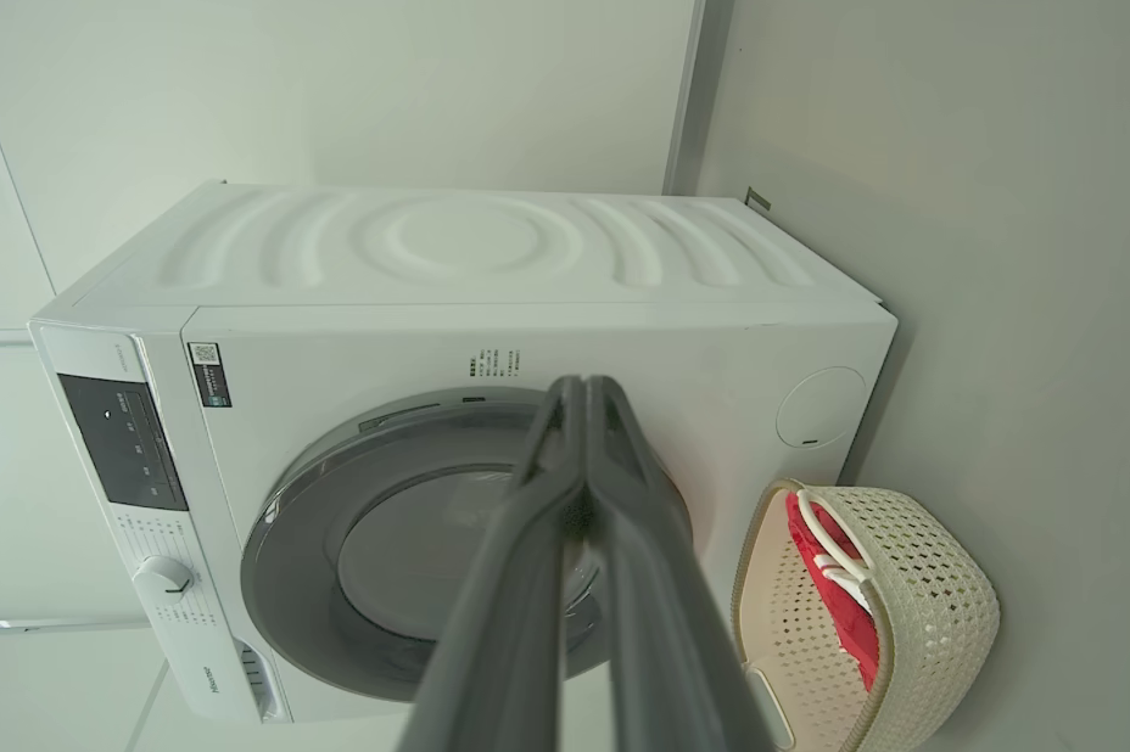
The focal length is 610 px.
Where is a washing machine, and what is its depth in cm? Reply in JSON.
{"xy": [306, 351], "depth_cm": 48.5}
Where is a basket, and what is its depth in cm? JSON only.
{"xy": [832, 707], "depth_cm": 62.6}
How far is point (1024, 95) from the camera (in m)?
0.48
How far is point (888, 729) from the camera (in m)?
0.47
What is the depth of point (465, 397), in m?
0.51
